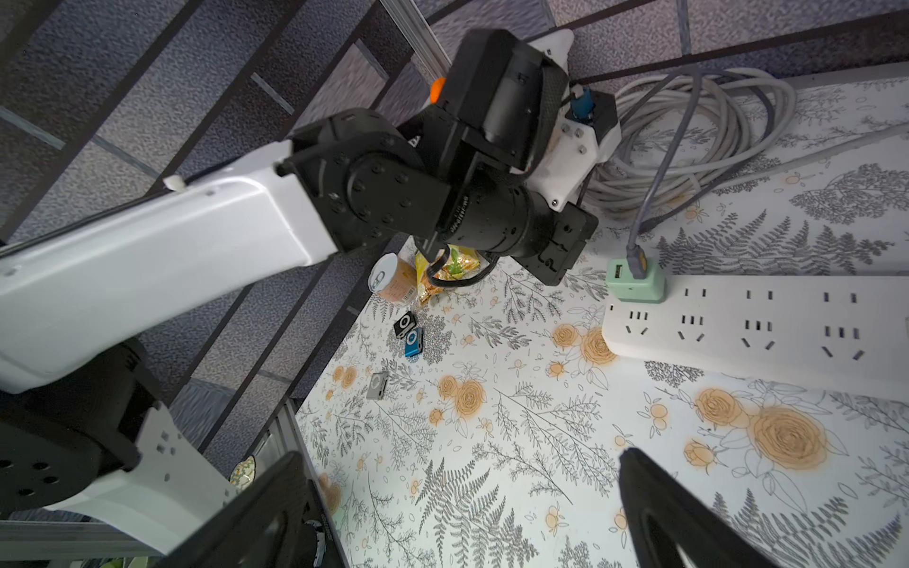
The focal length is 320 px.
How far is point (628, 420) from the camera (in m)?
0.296
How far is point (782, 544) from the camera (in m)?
0.211
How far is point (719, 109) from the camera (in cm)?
36.4
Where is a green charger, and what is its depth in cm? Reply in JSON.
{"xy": [645, 290], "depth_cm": 28.4}
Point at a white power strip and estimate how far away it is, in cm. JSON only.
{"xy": [819, 332], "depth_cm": 22.6}
